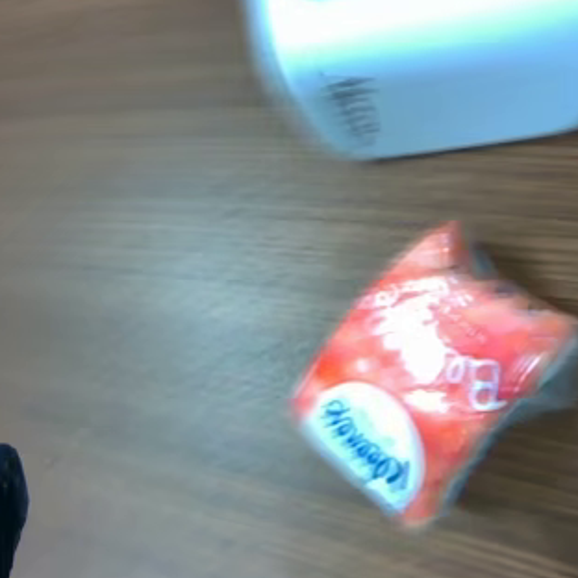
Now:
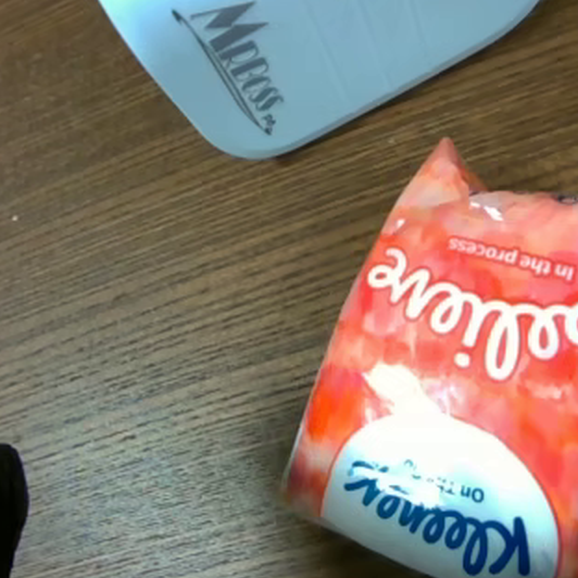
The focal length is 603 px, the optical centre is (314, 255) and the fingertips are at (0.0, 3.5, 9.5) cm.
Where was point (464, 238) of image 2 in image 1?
[434, 295]
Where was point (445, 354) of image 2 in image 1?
[398, 360]
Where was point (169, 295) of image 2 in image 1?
[269, 223]
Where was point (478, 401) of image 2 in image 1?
[407, 392]
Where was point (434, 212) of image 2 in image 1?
[425, 271]
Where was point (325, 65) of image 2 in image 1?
[417, 120]
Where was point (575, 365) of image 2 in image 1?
[465, 393]
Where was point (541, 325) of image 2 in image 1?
[456, 363]
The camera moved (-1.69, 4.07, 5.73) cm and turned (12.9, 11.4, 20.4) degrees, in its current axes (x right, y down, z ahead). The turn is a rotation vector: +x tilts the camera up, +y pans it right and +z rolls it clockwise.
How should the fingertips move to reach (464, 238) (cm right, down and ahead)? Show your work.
Match in image 1: (434, 295)
Lens distortion: small
With the camera's turn undone = (434, 295) rotated by (-12.9, -11.4, -20.4) degrees = (347, 406)
Disparity in y = 406 - 238 = 168 px
Pixels from centre = 406 - 255 = 151 px
Depth = (focal length * move down - pixels from centre * move ahead) / disparity = (603 * 4.07 - 151 * 5.73) / 168 = (2454.21 - 865.23) / 168 = 1588.98 / 168 = 9.5 cm
Right of the camera = (x - centre x) * depth / focal length = (464 - 314) * 9.5 / 603 = 2.4 cm
Down from the camera = (y - centre y) * depth / focal length = (238 - 255) * 9.5 / 603 = -0.3 cm
From the fingertips = (right, down, depth) - fingertips = (2.4, -0.3, 9.5) - (0.0, 3.5, 9.5) = (2.4, -3.8, 0.0) cm
Between the fingers? no
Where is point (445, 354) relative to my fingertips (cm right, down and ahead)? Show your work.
Match in image 1: (398, 360)
Lens distortion: small
With the camera's turn undone = (398, 360) rotated by (-12.9, -11.4, -20.4) degrees = (339, 486)
Disparity in y = 486 - 354 = 132 px
Pixels from centre = 486 - 255 = 231 px
Depth = (focal length * move down - pixels from centre * move ahead) / disparity = (603 * 4.07 - 231 * 5.73) / 132 = (2454.21 - 1323.63) / 132 = 1130.58 / 132 = 8.6 cm
Right of the camera = (x - centre x) * depth / focal length = (445 - 314) * 8.6 / 603 = 1.9 cm
Down from the camera = (y - centre y) * depth / focal length = (354 - 255) * 8.6 / 603 = 1.4 cm
From the fingertips = (right, down, depth) - fingertips = (1.9, 1.4, 8.6) - (0.0, 3.5, 9.5) = (1.9, -2.1, -0.9) cm
Between the fingers? no
